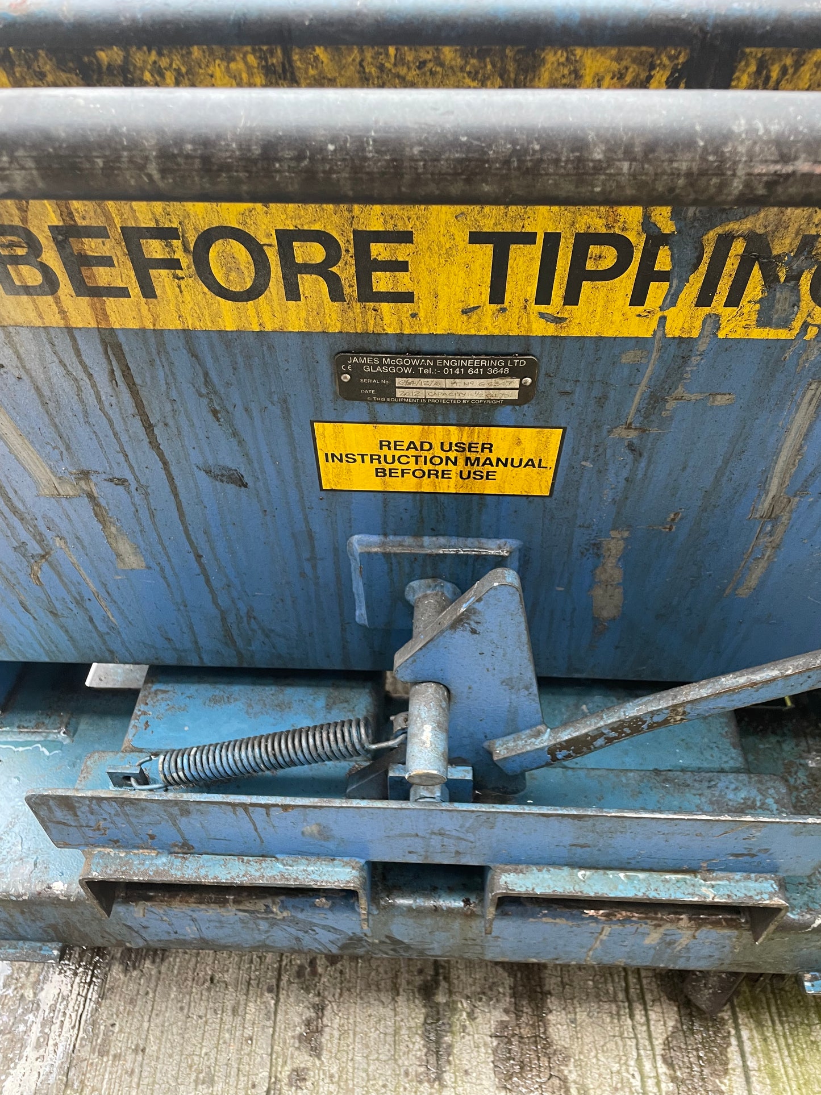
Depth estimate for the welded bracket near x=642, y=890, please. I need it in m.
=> Approximately 0.560m.
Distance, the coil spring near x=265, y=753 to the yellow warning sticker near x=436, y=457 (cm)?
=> roughly 23.3cm
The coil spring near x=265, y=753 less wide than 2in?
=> yep
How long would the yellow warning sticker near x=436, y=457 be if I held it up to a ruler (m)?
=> Maybe 0.141m.
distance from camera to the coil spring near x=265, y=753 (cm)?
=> It's roughly 60.4cm from the lens.
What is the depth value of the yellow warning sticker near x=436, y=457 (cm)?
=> The depth is 53.4cm.
